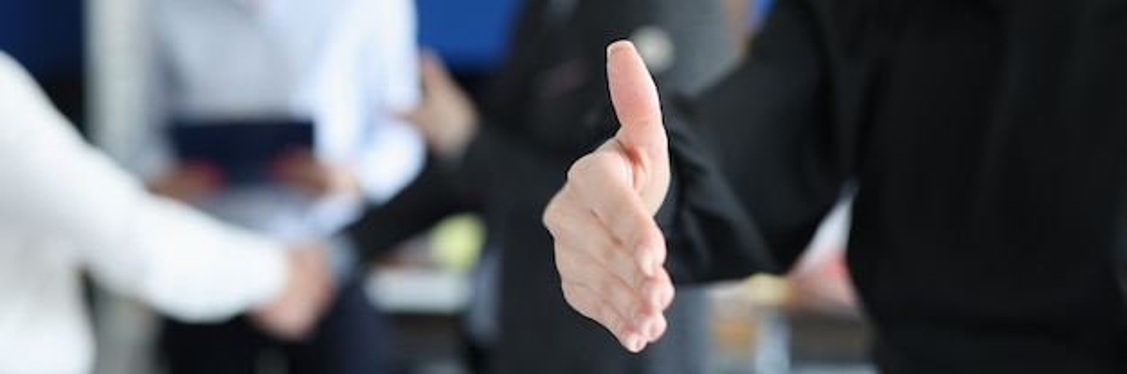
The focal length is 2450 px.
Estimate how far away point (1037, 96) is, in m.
2.905
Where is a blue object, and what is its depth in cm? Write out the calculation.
Position in the image: (240, 146)
Opposite edges: (173, 146), (312, 144)
Size in pixels = √((312 − 173)² + (146 − 144)²) = 139 px
True size ≈ 24.0 cm
Distance from the camera = focal length × true size / size in pixels = 2450 × 24.0 / 139 = 423.0 cm
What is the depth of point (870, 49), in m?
3.021
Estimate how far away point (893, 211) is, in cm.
302.0
